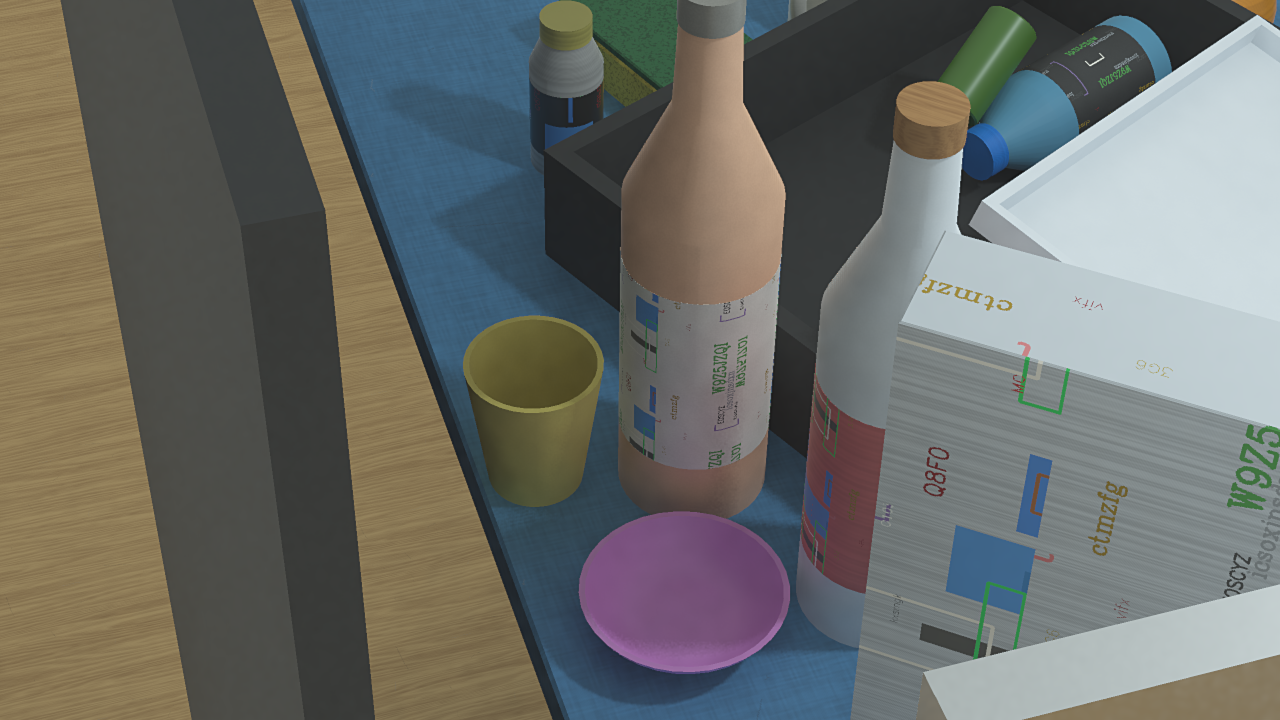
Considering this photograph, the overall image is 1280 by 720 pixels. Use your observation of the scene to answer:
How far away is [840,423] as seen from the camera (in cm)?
107.2

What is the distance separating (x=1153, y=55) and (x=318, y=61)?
513 millimetres

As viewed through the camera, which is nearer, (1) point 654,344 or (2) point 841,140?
(1) point 654,344

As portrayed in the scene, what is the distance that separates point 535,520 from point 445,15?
1.438 ft

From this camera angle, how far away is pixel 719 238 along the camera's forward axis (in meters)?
1.09

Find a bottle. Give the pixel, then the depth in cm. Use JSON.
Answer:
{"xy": [563, 77], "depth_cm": 136.4}

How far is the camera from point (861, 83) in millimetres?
1472

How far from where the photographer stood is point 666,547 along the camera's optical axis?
1.19 m

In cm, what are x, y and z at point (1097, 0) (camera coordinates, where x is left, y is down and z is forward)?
(-28.3, -22.3, 149.6)

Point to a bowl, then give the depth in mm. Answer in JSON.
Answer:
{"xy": [684, 592], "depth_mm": 1181}

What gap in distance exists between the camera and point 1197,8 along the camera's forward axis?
1435 millimetres

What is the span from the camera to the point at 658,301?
1.12 meters

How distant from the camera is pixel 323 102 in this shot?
2943mm

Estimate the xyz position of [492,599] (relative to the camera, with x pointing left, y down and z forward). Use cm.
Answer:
(14.5, 23.5, 237.4)

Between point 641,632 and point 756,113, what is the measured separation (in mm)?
379

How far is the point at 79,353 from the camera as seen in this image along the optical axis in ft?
8.59

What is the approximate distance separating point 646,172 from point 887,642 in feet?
0.82

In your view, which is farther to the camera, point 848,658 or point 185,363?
point 848,658

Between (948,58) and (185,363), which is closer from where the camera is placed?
(185,363)
